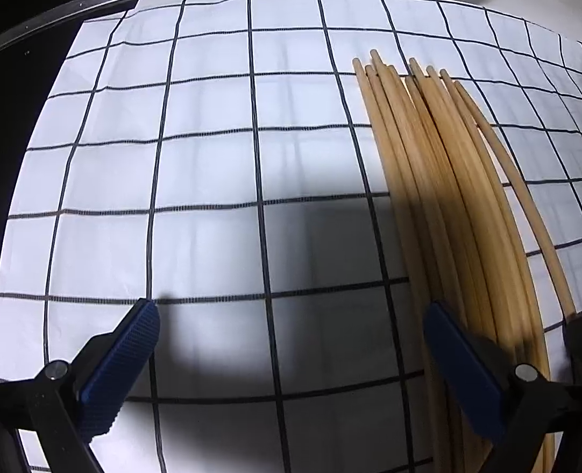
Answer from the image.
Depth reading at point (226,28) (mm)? Its depth is about 173 mm.
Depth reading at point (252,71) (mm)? Its depth is about 164 mm.
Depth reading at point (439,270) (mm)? Its depth is about 128 mm.
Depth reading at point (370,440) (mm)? Its depth is about 105 mm.
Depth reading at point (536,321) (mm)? Its depth is about 117 mm.
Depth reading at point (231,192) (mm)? Its depth is about 139 mm.
